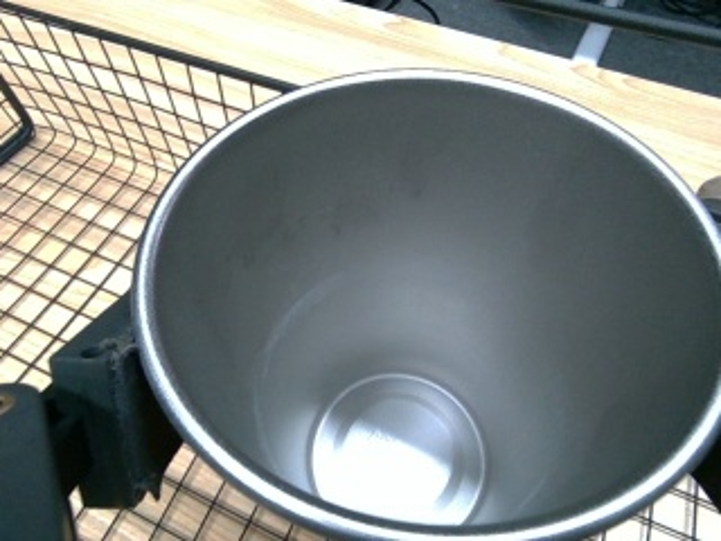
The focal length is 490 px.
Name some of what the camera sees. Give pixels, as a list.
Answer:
- steel cup (433, 327)

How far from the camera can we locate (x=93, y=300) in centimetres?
20.2

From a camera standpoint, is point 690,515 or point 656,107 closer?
point 690,515

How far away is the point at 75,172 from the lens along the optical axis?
240 mm

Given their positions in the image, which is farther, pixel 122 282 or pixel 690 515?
pixel 122 282

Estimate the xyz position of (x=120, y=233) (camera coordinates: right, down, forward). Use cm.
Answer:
(-10.8, -1.7, 22.1)

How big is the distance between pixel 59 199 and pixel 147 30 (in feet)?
0.475

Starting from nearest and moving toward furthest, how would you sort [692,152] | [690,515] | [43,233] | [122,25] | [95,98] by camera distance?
[690,515] → [43,233] → [692,152] → [95,98] → [122,25]

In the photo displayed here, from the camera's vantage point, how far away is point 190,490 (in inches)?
6.36

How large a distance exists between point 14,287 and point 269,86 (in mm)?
140

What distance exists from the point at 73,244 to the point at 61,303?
0.097ft

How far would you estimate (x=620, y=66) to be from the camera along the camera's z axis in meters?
1.339

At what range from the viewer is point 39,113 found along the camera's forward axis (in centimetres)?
26.8

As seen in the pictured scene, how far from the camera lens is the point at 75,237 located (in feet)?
0.719

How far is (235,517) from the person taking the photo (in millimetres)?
156

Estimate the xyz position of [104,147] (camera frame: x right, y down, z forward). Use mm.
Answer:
(-126, -61, 243)

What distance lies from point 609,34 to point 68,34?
5.045 ft

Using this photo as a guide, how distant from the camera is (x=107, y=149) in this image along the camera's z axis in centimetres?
24.3
